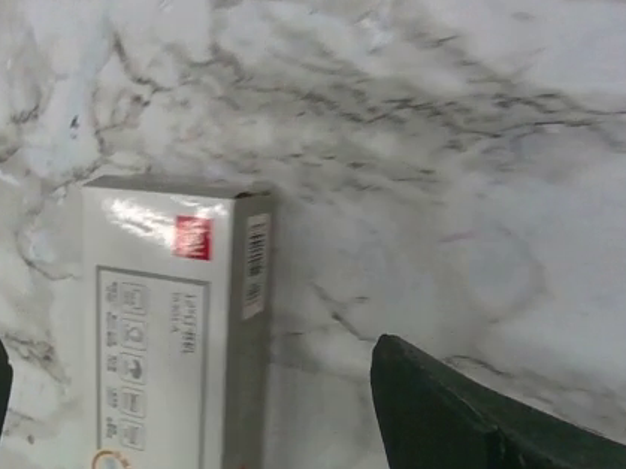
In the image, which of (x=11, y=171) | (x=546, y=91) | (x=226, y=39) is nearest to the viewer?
(x=546, y=91)

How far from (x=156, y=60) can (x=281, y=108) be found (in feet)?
0.16

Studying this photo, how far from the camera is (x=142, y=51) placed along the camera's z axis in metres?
0.23

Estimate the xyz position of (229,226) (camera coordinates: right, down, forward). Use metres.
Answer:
(-0.024, -0.002, 0.184)

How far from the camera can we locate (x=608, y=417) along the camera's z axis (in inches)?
7.70

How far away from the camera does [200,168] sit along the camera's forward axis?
0.22m

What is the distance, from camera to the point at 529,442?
86 mm

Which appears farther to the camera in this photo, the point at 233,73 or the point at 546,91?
the point at 233,73

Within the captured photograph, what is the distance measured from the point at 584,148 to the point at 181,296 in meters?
0.12

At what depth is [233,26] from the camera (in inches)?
8.41

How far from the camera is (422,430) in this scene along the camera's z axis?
11.4 cm

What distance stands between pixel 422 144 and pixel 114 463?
0.14 metres

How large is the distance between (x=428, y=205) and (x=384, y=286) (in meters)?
0.03

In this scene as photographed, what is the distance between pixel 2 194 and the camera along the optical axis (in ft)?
0.83

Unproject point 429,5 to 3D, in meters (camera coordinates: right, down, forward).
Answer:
(0.032, -0.065, 0.195)

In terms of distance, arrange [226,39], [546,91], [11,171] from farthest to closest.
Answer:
[11,171] → [226,39] → [546,91]

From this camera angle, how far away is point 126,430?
207 mm

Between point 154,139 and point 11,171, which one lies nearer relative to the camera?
point 154,139

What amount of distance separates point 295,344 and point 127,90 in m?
0.11

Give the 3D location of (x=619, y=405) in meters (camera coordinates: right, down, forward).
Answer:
(0.085, 0.048, 0.194)

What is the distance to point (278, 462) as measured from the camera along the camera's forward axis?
0.23 metres

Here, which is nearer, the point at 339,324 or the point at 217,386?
the point at 217,386

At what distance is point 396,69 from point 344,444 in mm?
123
